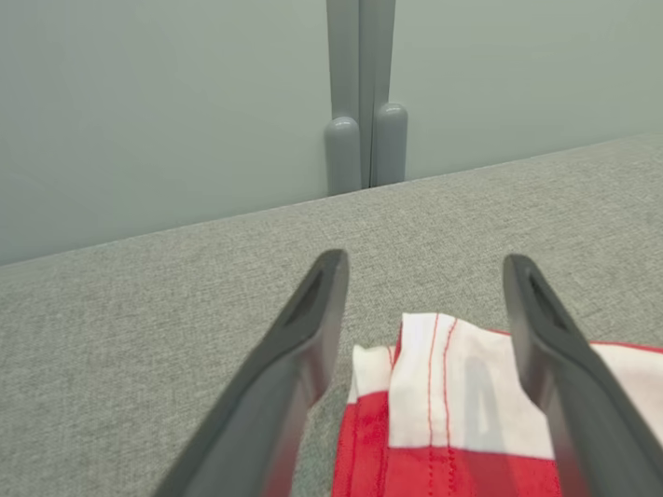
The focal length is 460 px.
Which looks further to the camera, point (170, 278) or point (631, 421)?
point (170, 278)

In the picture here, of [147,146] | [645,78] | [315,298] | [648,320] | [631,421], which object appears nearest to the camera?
[631,421]

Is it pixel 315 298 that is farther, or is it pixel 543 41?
pixel 543 41

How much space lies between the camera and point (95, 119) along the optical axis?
404 mm

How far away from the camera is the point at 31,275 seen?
7.51 inches

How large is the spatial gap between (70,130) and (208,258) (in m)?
0.28

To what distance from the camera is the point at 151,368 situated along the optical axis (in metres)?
0.15

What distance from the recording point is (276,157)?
0.49 metres

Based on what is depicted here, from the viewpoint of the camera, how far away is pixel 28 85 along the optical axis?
370 mm

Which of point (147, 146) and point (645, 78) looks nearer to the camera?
point (147, 146)

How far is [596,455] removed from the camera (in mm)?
56

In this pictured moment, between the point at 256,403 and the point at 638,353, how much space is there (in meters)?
0.14

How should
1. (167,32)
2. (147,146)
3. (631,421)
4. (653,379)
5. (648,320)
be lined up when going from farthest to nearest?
(147,146) → (167,32) → (648,320) → (653,379) → (631,421)

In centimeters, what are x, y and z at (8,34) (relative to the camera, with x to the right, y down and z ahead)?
(-22.2, -14.8, 34.4)

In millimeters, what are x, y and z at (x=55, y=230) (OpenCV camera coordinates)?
(-251, -16, 459)

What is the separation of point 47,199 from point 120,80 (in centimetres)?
13.0

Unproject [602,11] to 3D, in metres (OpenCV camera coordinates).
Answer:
(0.318, -0.282, 0.486)

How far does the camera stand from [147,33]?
14.56 inches

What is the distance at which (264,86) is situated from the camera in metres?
0.43

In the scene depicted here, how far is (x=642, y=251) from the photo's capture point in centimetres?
18.3

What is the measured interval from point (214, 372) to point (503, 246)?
123 mm

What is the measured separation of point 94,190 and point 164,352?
339 mm

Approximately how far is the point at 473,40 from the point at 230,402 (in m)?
0.50
